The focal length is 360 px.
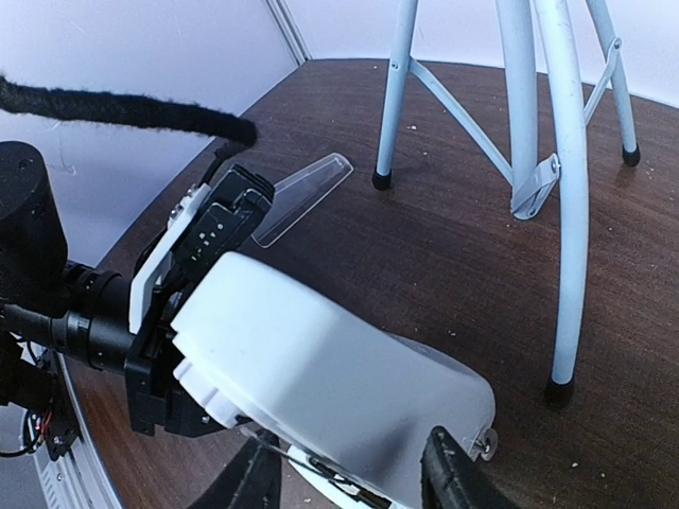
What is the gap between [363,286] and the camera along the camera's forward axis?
1.005ft

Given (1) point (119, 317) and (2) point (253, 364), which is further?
(1) point (119, 317)

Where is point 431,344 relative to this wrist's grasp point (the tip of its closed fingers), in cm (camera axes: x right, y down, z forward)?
(6.2, 1.3, 16.3)

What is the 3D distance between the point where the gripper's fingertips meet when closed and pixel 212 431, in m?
0.123

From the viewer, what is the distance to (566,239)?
5.55 inches

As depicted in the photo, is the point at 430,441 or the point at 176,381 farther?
the point at 176,381

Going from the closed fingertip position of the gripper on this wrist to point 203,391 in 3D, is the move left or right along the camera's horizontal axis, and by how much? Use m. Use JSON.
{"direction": "left", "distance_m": 0.033}

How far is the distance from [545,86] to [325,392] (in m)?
0.478

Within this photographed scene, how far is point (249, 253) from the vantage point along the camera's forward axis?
0.381 meters

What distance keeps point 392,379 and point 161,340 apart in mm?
125

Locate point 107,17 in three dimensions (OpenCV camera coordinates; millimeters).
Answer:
(-387, -384, 412)

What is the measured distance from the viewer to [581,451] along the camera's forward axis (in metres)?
0.170

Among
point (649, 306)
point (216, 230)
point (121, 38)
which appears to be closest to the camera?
point (216, 230)

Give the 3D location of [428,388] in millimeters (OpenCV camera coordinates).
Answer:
(24, 39, 97)

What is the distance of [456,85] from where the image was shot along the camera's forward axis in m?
0.442

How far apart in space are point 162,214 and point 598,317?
0.561 meters

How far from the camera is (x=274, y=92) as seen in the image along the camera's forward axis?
62.9 cm

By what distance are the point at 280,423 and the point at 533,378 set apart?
212 mm

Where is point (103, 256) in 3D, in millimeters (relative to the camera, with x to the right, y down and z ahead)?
(-425, 7, 537)

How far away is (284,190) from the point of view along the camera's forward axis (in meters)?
0.410

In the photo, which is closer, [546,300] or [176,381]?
[176,381]

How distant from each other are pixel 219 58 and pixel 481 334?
649 mm

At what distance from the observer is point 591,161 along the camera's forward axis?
295mm

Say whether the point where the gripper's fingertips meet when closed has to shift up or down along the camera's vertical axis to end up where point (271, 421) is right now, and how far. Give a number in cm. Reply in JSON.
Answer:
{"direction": "up", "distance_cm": 2.3}

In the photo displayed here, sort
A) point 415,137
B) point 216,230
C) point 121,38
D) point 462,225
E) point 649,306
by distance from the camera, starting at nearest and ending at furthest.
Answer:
point 216,230, point 649,306, point 462,225, point 415,137, point 121,38

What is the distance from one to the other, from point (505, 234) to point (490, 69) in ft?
0.990

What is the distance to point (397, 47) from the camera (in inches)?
8.36
